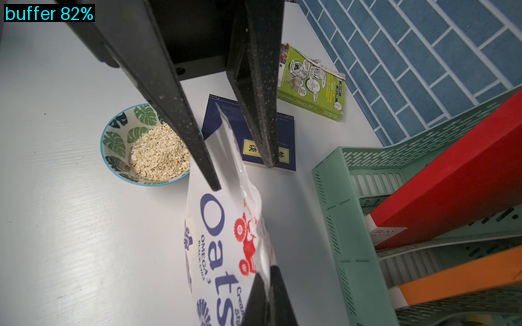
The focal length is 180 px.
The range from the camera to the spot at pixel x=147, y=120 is 286 millimetres.
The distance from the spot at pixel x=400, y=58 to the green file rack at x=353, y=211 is 394 millimetres.
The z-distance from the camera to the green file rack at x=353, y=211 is 275 millimetres.
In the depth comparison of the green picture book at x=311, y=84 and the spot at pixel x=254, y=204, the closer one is the spot at pixel x=254, y=204.
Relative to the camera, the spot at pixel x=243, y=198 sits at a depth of 104 millimetres.
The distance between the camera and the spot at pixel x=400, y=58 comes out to 436 millimetres.
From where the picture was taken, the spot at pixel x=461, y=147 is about 167 millimetres away.
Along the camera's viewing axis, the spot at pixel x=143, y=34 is 63 millimetres out.
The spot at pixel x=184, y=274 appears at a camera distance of 251 millimetres.
